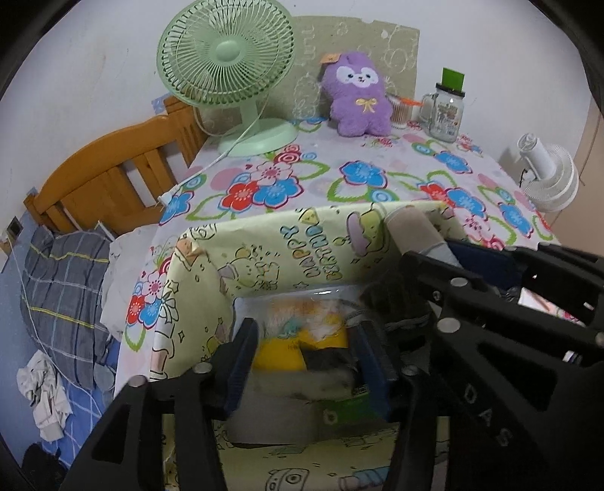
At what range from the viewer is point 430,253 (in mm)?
111

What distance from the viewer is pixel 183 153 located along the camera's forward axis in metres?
0.50

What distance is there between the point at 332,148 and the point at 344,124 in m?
0.08

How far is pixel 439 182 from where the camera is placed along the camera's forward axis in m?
0.32

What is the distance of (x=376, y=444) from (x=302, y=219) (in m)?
0.14

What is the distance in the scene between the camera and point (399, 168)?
348 mm

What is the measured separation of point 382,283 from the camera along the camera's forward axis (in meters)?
0.17

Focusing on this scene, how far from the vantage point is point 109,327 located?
32.4cm

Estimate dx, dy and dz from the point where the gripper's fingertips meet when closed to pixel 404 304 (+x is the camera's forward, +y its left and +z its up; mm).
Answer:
(20, -70, 6)

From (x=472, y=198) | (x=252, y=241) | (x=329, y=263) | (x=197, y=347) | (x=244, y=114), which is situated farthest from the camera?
(x=244, y=114)

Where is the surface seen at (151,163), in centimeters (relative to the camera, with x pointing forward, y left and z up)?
(51.0, 43.2, 28.5)

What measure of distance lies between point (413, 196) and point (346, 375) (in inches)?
11.57

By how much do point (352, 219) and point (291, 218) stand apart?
0.133 feet

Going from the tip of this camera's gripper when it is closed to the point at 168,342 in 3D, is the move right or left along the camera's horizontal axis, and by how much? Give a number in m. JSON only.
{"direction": "left", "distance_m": 0.073}

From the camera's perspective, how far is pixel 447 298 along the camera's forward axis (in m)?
0.07

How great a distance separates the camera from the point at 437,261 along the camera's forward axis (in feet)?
0.31

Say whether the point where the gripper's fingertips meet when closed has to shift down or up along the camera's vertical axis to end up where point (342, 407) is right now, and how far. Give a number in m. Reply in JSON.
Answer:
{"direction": "down", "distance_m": 0.061}

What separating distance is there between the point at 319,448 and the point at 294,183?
32.5 centimetres

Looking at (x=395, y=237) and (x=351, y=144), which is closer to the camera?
(x=395, y=237)

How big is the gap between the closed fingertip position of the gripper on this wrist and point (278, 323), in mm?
66

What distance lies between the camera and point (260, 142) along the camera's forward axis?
39.9cm

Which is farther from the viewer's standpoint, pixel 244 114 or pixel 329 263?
pixel 244 114

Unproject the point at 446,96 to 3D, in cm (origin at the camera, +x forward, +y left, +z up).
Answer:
(34.1, -31.5, 37.2)

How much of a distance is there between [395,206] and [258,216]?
9.3 cm

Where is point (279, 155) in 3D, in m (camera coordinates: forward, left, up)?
(0.394, 0.046, 0.200)

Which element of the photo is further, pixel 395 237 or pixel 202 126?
pixel 202 126

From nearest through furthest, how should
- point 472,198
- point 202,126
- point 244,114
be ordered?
point 472,198
point 244,114
point 202,126
